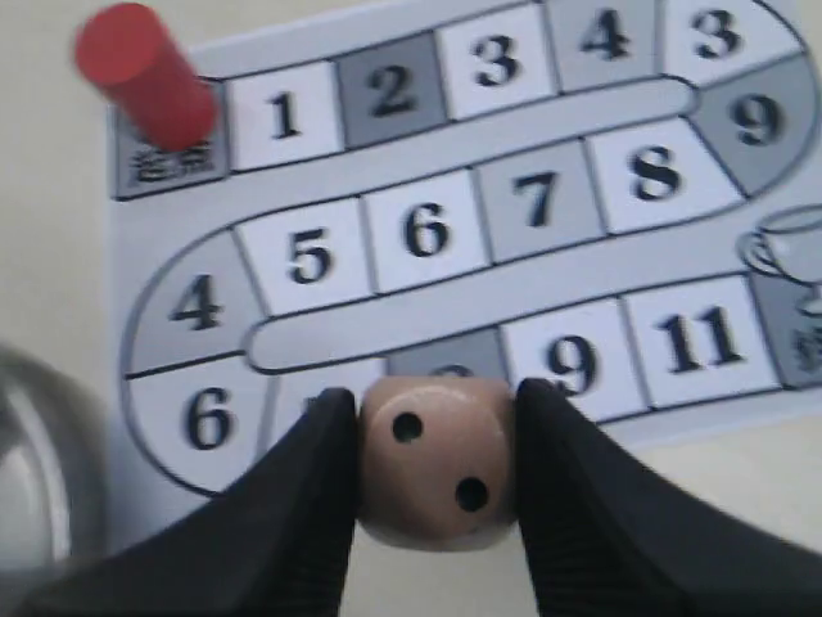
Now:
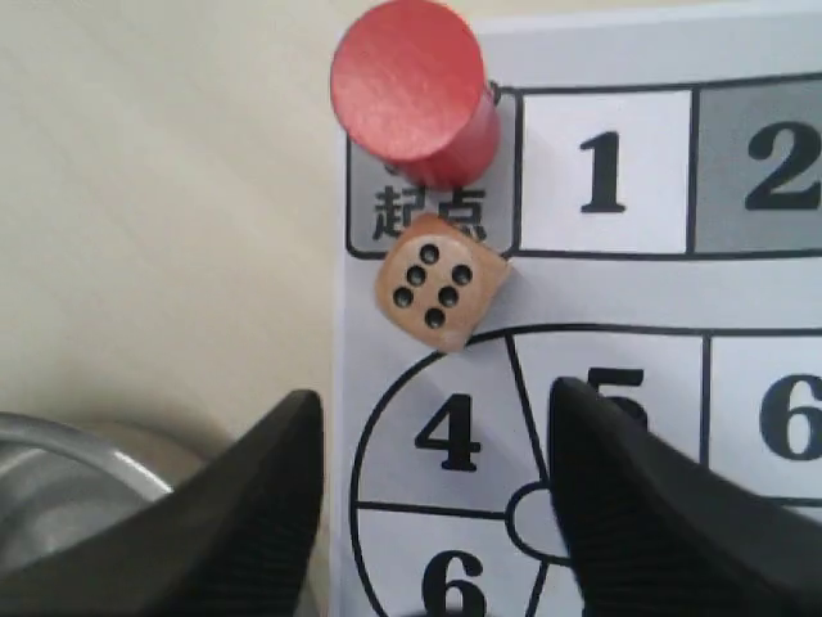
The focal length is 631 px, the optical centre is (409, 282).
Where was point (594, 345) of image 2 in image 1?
[289, 219]
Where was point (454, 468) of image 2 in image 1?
[202, 328]
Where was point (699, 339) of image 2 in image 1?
[353, 200]
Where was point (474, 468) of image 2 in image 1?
[216, 324]
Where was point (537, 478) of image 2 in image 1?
[262, 317]
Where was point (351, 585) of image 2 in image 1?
[124, 443]
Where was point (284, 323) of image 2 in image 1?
[68, 254]
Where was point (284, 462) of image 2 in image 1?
on the gripper
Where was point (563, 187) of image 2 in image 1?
[259, 127]
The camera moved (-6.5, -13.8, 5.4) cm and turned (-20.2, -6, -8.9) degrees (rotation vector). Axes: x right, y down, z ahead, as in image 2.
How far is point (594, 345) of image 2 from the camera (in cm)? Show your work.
Same point in image 1: (289, 219)
Lens distortion: small
Corrected for the turn = (289, 219) rotated by (20.2, 6, 8.9) degrees = (378, -36)
Shift in y = -36 - 345 = -381 px
Pixels from centre = -36 - 282 = -318 px
Depth = (focal length * move down - pixels from centre * move ahead) / shift = (631 * (-13.8) - (-318) * 5.4) / (-381) = (-8707.8 - (-1717.2)) / (-381) = -6990.6 / (-381) = 18.3 cm
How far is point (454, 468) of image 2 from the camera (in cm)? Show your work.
Same point in image 1: (202, 328)
Lens distortion: small
Corrected for the turn = (202, 328) rotated by (20.2, 6, 8.9) degrees = (279, 75)
Shift in y = 75 - 468 = -393 px
Pixels from centre = 75 - 282 = -207 px
Depth = (focal length * move down - pixels from centre * move ahead) / shift = (631 * (-13.8) - (-207) * 5.4) / (-393) = (-8707.8 - (-1117.8)) / (-393) = -7590 / (-393) = 19.3 cm
